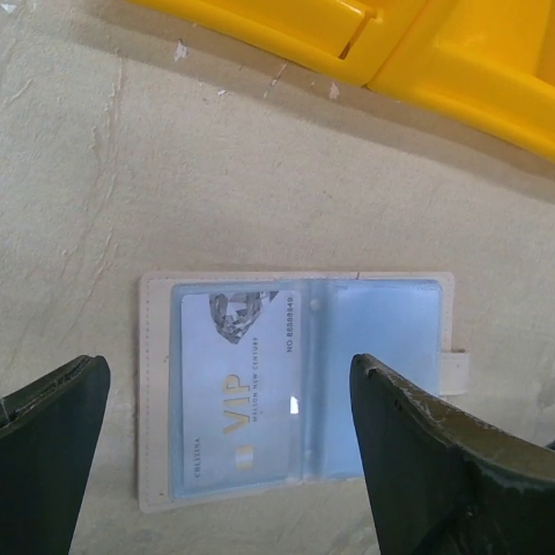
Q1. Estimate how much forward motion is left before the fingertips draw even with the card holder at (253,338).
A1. Only counting the approach direction, the card holder at (253,338) is forward of the fingertip plane by 5.0 centimetres.

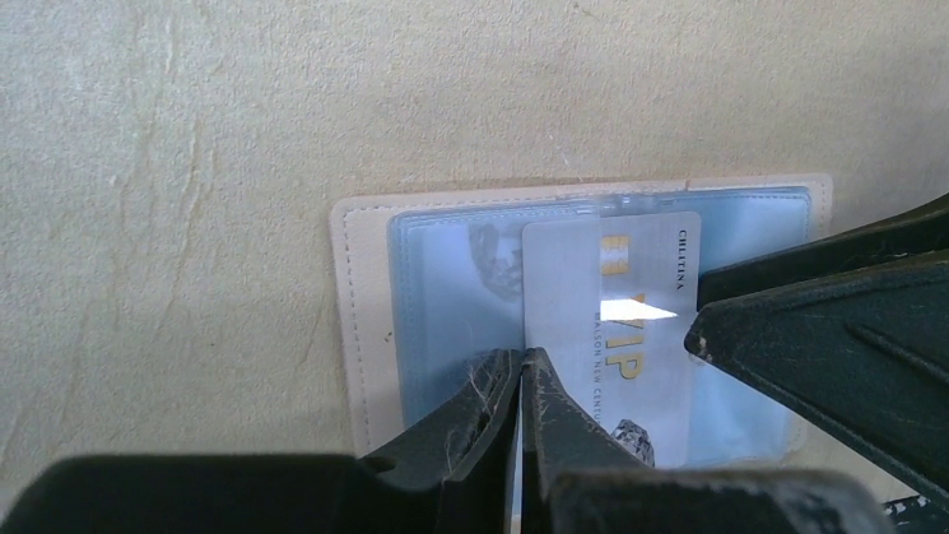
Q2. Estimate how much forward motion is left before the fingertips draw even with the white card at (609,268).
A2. Only counting the approach direction, the white card at (609,268) is forward of the fingertip plane by 2.7 centimetres.

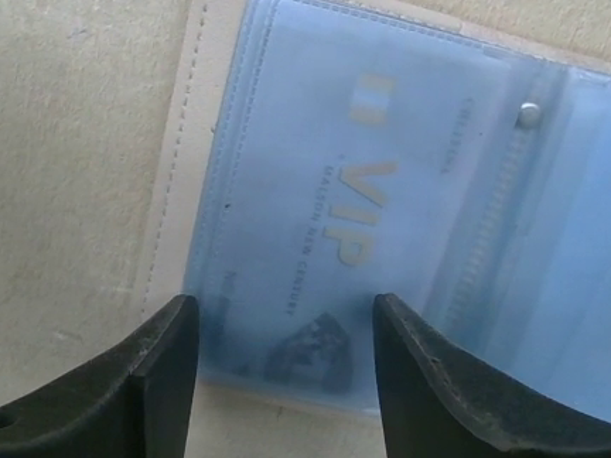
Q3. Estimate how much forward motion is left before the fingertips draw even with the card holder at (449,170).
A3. Only counting the approach direction, the card holder at (449,170) is forward of the fingertip plane by 2.5 centimetres.

